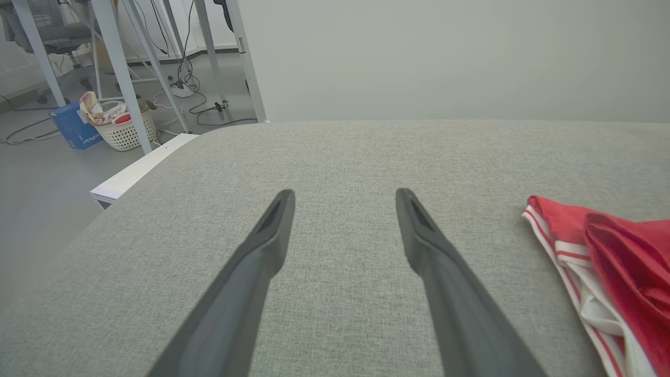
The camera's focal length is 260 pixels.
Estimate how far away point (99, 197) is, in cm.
65.3
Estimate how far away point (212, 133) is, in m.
0.453
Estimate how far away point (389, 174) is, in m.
0.281
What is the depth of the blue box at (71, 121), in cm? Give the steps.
Real span ≈ 21.2 cm
Endpoints: (62, 107), (88, 146)
Span in the image = √((88 − 62)² + (146 − 107)²) = 47 px
Distance = focal length × real span ÷ span in the image = 260 × 21.2 ÷ 47 = 117.3 cm
